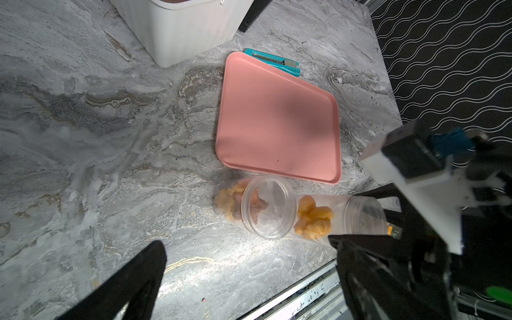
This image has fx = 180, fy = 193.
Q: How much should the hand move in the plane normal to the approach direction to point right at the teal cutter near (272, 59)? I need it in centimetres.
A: 4.7 cm right, then 7.9 cm up
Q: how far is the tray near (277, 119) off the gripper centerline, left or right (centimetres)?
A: 5.4 cm right
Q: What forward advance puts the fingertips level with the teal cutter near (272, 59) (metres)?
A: 0.381 m
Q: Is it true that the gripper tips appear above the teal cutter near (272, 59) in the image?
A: no
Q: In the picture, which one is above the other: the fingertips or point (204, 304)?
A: the fingertips
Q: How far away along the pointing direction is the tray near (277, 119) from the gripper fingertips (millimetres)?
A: 304 mm
